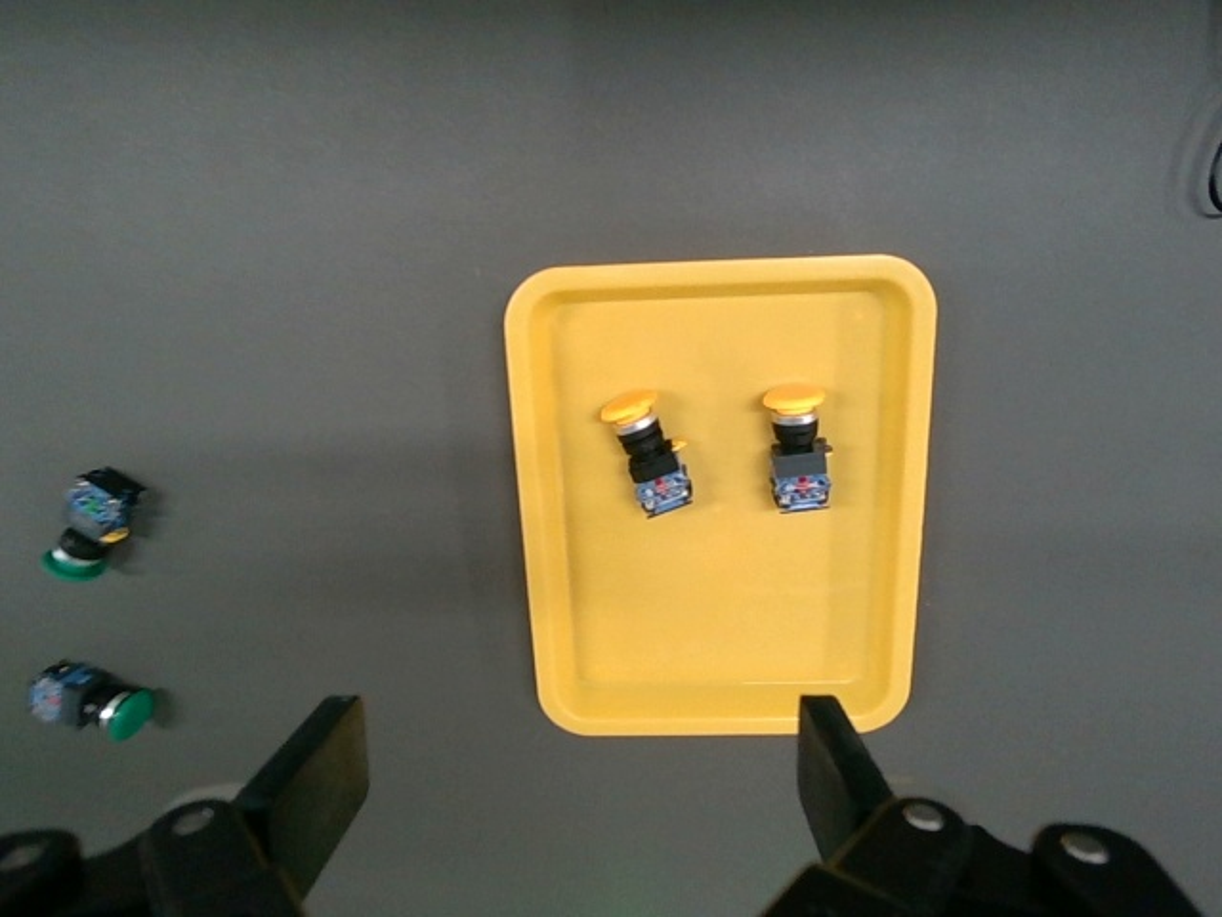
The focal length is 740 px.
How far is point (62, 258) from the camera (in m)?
0.500
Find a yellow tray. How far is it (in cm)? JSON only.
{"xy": [684, 621], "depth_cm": 54.6}
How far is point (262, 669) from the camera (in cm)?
58.2
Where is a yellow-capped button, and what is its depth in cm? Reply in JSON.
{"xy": [795, 400], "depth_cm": 46.1}
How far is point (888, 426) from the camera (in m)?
0.492
